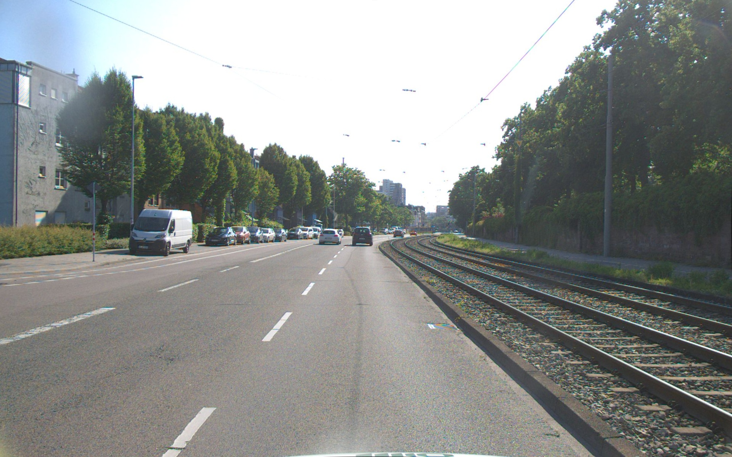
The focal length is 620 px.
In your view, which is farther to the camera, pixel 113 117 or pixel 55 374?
pixel 113 117

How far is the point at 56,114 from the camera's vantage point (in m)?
42.2

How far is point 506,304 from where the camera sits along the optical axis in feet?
45.4

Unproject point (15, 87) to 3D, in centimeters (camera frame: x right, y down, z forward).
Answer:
(-2223, -817, 3840)

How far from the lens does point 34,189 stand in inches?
1576

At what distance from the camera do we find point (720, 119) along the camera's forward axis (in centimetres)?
2548

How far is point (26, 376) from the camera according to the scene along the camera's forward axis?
6.41m

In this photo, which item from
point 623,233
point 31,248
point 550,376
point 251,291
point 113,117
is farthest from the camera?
point 113,117

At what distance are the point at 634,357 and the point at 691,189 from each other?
19062 millimetres

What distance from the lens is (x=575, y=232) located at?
127 ft

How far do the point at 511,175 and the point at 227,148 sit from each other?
1315 inches

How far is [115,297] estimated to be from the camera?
13471mm

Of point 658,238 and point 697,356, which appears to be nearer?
point 697,356

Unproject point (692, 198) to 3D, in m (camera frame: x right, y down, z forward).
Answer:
(12.62, -0.99, 24.27)

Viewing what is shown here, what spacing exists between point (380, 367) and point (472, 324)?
3.10 m

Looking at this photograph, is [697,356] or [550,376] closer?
[550,376]

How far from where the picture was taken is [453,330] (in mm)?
9761

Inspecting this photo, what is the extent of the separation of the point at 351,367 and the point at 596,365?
3077 millimetres

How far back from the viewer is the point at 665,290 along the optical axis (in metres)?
16.6

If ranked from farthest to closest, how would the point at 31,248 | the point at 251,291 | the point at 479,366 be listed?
the point at 31,248
the point at 251,291
the point at 479,366

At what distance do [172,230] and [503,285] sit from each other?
22039mm

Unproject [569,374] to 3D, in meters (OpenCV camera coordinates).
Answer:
(2.19, 1.58, 6.85)

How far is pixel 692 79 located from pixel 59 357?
29.0 metres
